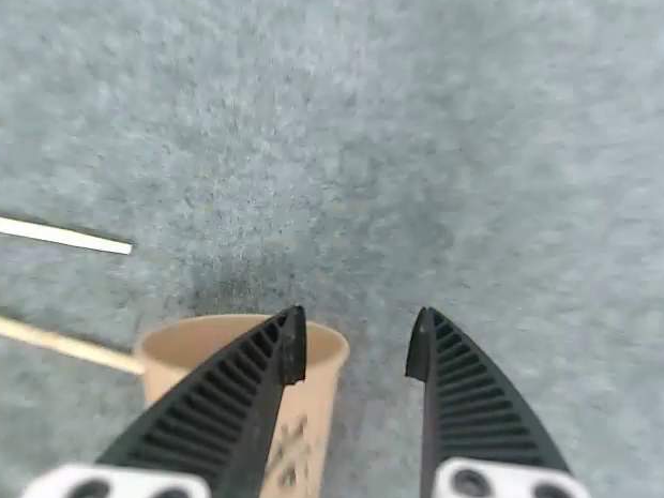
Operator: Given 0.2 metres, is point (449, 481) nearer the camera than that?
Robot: Yes.
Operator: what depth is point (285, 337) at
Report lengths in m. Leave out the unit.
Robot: 0.123
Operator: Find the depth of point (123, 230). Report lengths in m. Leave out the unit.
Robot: 0.208
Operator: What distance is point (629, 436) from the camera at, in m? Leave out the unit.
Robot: 0.249
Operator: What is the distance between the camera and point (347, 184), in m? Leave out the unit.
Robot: 0.231
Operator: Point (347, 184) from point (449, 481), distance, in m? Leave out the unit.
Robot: 0.171
